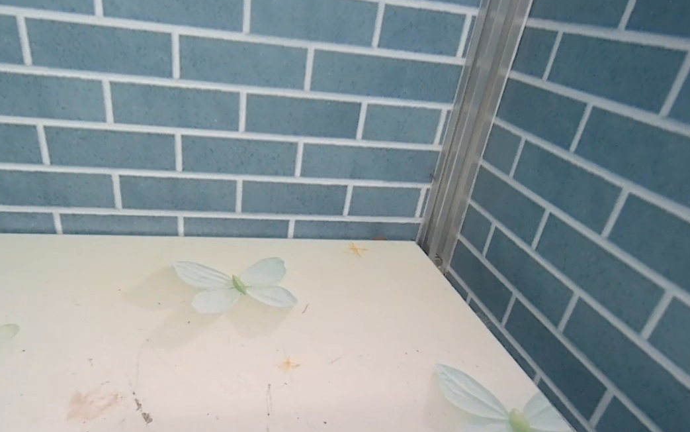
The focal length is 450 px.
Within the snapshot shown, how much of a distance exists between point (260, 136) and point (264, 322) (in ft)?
0.639

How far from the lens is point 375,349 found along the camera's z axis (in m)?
0.342

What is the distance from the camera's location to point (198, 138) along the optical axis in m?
0.447

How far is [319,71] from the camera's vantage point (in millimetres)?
458

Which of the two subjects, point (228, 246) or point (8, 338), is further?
point (228, 246)

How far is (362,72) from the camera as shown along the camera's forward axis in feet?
1.544

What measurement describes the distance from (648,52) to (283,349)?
31.2 cm

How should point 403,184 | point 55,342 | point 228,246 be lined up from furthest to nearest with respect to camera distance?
point 403,184, point 228,246, point 55,342

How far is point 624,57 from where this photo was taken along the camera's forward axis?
0.369m

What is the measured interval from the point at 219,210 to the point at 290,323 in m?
0.181

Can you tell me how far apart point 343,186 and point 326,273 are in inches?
4.59

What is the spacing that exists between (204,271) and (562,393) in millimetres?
324

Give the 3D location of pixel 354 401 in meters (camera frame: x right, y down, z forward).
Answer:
(0.006, 0.117, 0.289)

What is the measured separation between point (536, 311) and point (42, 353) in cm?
40.5

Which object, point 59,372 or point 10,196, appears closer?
point 59,372

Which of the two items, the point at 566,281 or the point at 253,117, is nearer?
the point at 566,281

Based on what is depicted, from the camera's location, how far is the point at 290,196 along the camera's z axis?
49.8 centimetres

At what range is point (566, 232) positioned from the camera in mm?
400

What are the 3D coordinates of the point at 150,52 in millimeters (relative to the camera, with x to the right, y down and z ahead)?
(-175, -133, 406)

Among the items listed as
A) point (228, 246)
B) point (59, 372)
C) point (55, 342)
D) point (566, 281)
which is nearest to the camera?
point (59, 372)

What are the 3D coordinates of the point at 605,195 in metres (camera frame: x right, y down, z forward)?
(0.191, -0.010, 0.369)

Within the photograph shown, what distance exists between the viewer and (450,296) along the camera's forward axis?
0.433m

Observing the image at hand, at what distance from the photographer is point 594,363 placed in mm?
361
